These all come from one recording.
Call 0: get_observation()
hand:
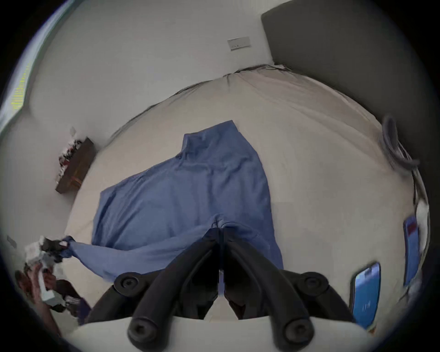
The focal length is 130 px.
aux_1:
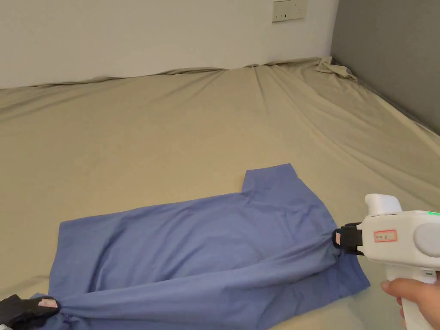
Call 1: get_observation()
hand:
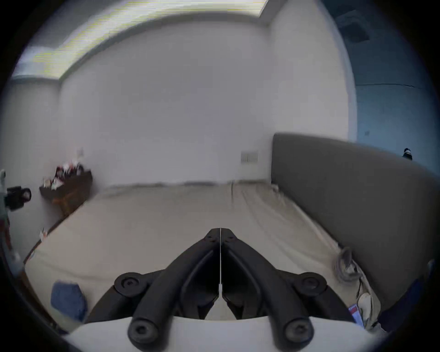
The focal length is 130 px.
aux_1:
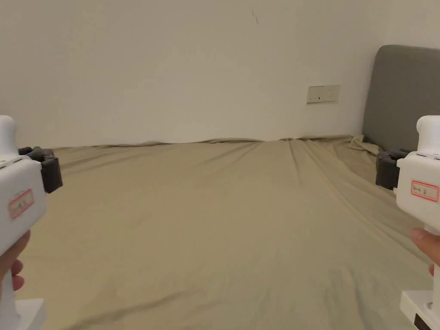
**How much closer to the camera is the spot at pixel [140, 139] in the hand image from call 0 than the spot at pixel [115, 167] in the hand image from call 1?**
22.9 inches

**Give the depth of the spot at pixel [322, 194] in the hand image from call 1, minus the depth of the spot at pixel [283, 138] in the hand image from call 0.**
11.8 inches

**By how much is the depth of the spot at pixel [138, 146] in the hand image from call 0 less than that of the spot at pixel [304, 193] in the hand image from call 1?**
7.9 inches

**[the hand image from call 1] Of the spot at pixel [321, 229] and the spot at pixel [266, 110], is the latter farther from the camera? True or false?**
true

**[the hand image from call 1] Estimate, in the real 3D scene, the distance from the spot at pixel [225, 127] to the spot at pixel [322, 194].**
38.3 inches

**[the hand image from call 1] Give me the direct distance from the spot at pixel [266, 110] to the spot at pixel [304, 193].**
34.2 inches

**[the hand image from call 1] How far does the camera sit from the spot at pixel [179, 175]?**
51.0 inches

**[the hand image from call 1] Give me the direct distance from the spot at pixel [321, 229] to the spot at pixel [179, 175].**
50.6 inches

